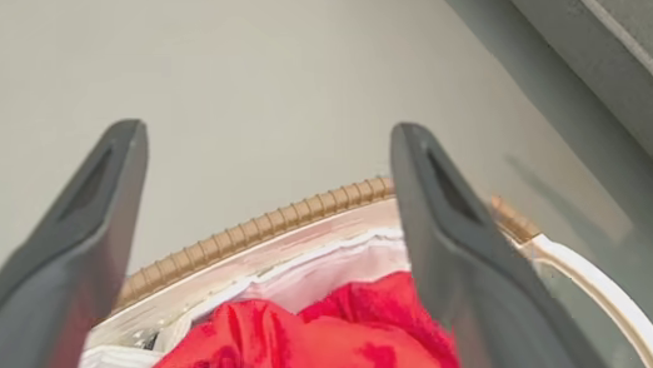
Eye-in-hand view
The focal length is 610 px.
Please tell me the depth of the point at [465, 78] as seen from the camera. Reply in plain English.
The z-distance from the camera to the point at [465, 78] is 56.4 cm.
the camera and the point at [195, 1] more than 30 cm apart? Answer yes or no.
yes
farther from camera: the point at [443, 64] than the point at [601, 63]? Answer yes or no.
yes
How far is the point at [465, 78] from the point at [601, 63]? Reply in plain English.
Between the point at [465, 78] and the point at [601, 63], the distance is 11.6 cm.
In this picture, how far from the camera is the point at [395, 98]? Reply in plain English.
From the viewpoint of this photo, the point at [395, 98] is 53.7 cm away.
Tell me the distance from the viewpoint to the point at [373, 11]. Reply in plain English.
The point at [373, 11] has a depth from the camera of 57.3 cm.
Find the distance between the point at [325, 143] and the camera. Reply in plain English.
In this image, the depth of the point at [325, 143] is roughly 50.2 cm.
